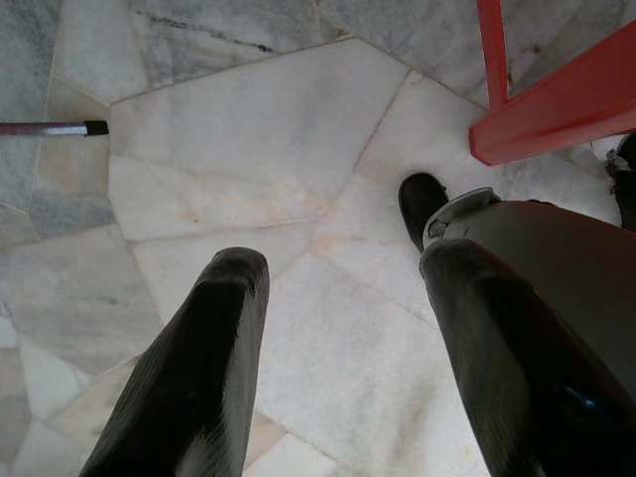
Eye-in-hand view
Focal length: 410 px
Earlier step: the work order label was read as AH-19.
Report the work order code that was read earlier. AH-19
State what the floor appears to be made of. Marble or similar stone slabs
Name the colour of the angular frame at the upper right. Red
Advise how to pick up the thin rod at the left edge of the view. Close the gripper gently across its narrow shaft and lift it straight up.
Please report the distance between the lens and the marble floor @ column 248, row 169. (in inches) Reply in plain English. The distance between the camera and the marble floor @ column 248, row 169 comes out to 26 inches.
